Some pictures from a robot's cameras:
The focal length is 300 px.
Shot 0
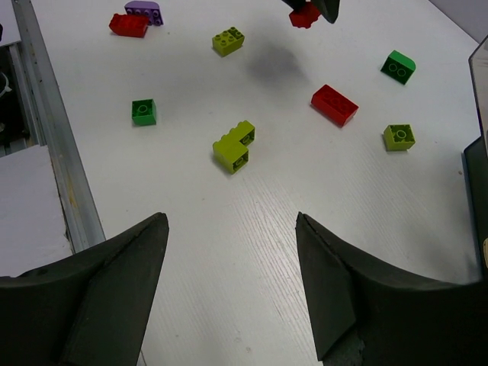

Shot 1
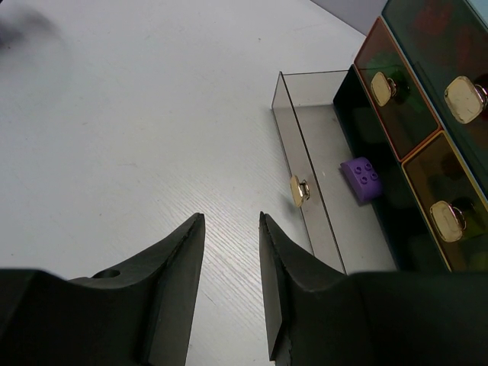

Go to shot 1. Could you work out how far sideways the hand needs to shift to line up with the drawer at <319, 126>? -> right by 4.8 in
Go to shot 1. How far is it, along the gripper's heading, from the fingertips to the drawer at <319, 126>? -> 11.3 in
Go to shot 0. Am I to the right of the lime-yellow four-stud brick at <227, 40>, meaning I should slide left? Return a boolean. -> true
